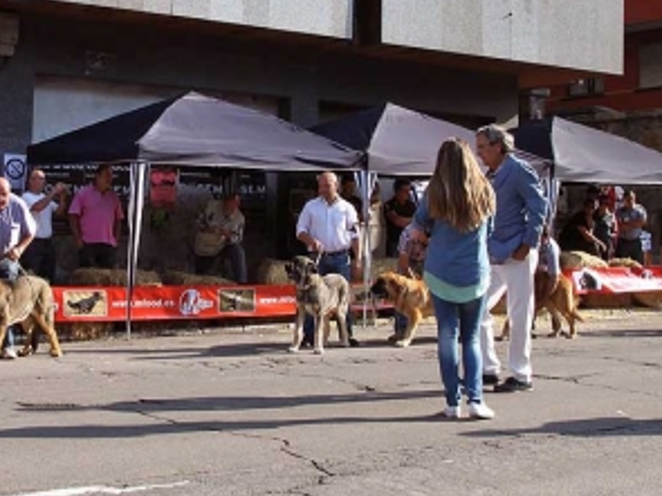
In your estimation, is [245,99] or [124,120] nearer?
[124,120]

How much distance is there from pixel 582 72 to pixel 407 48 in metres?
4.12

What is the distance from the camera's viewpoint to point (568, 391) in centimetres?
942

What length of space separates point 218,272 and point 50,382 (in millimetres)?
6949

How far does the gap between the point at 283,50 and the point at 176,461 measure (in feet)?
43.4

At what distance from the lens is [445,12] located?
19036 mm

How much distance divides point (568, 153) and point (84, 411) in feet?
33.5

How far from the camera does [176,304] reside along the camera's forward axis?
45.8ft

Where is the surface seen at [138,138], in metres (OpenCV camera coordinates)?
(-2.14, -1.22, 13.21)

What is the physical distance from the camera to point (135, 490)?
19.4ft

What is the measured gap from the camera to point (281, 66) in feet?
62.8

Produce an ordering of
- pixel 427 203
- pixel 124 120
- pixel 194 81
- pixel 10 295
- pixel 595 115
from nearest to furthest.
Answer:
pixel 427 203
pixel 10 295
pixel 124 120
pixel 194 81
pixel 595 115

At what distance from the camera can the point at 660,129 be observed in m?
24.3

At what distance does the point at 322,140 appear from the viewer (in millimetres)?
14732

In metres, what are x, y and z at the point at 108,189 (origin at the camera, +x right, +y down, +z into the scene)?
(-2.79, -0.73, 14.93)

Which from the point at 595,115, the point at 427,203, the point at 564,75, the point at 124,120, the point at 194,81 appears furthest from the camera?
the point at 595,115

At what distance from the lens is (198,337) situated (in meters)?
13.7

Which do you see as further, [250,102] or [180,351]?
[250,102]

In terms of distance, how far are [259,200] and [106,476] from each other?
1316cm

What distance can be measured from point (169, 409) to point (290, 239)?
11034mm

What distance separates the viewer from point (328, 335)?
45.1 ft

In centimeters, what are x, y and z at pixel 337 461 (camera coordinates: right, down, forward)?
(4, 120, 669)

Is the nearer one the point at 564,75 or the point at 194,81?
the point at 194,81
